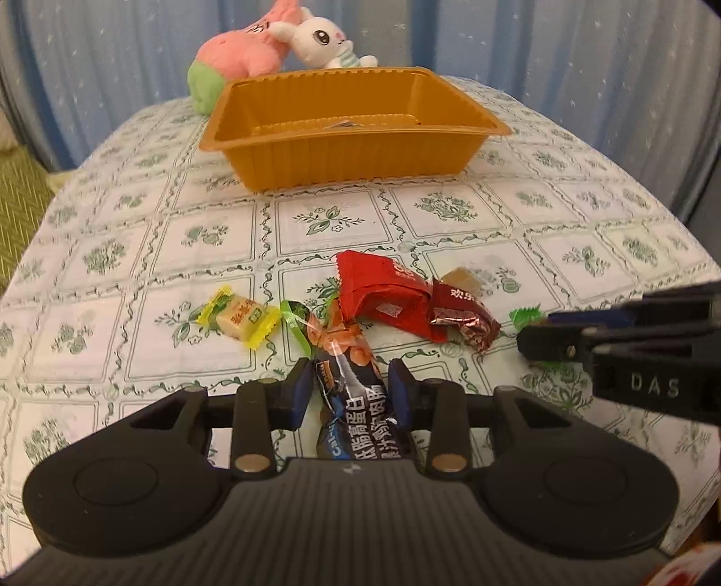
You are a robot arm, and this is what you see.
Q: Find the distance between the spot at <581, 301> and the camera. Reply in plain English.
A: About 8.0 inches from the camera.
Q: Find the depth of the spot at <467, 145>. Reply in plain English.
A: I'd estimate 11.0 inches.
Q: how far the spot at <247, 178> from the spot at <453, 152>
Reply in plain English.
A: Best guess: 7.4 inches.
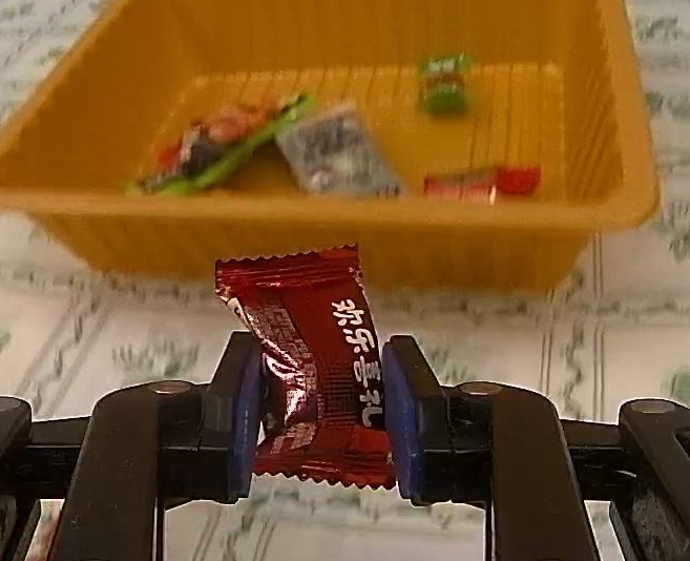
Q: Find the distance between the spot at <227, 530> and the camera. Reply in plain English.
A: About 9.7 inches from the camera.
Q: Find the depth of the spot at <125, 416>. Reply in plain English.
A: I'd estimate 3.5 inches.
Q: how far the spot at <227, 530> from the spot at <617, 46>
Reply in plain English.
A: Best guess: 9.3 inches.
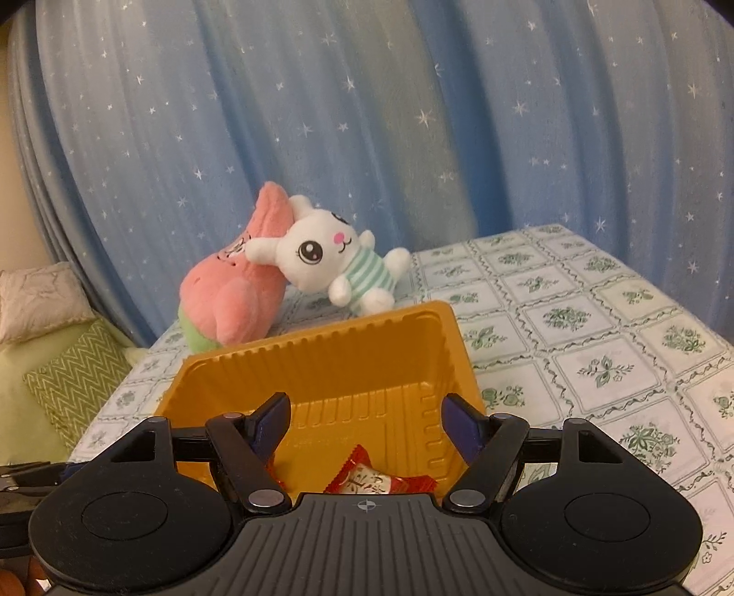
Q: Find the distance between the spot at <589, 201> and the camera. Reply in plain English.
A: About 21.7 inches from the camera.
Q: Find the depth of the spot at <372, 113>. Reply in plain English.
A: I'd estimate 22.1 inches.
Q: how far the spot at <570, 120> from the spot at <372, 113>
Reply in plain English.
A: Best guess: 14.5 inches.
